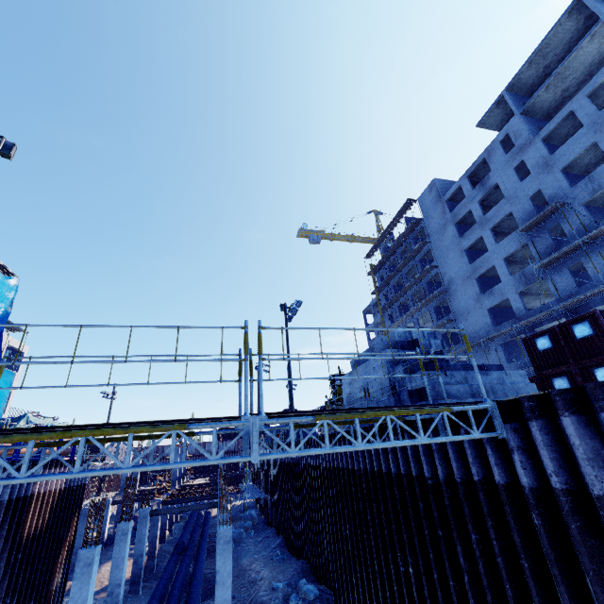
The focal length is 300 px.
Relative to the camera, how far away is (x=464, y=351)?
118 feet

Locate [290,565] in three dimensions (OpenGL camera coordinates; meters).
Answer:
(-0.62, -13.89, -15.91)

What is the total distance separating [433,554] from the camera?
6461mm

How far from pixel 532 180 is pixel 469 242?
8.77 m

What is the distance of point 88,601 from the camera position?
10812 mm

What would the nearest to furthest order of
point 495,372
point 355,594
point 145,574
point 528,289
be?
1. point 495,372
2. point 355,594
3. point 145,574
4. point 528,289

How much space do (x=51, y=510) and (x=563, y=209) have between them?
40.1m

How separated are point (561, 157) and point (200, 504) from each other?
40590 millimetres

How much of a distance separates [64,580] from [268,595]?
10795 mm

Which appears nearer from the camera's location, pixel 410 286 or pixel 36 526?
pixel 36 526

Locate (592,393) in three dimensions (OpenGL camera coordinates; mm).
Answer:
(3634, -1140, -3781)

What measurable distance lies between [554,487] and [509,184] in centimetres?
3593

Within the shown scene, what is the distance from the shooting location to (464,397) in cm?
807

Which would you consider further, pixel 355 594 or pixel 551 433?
pixel 355 594

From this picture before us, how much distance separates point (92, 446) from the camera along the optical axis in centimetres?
4756

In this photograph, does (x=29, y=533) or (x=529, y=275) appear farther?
(x=529, y=275)

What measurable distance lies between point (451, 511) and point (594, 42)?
1541 inches

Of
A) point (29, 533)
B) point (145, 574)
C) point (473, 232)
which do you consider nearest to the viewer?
point (29, 533)

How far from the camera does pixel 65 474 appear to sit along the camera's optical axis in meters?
3.37

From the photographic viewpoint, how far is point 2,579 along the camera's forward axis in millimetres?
10766

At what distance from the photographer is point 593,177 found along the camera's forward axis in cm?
2423

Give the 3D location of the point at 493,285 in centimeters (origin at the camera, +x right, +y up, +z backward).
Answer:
(2286, 198, -3612)

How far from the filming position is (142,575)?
61.4 ft
